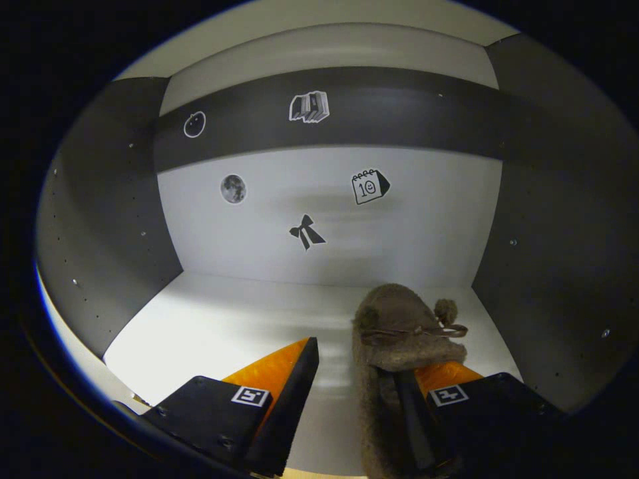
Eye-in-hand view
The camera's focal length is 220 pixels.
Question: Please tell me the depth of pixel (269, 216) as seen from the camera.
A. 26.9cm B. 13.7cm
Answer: A

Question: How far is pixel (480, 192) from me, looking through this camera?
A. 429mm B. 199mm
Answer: B

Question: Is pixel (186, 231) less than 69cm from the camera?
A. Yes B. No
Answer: A

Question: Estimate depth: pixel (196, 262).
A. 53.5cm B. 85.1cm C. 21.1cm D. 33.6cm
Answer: D

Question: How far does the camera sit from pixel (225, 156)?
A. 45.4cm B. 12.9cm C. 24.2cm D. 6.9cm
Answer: C

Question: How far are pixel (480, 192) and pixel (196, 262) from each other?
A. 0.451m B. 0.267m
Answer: A

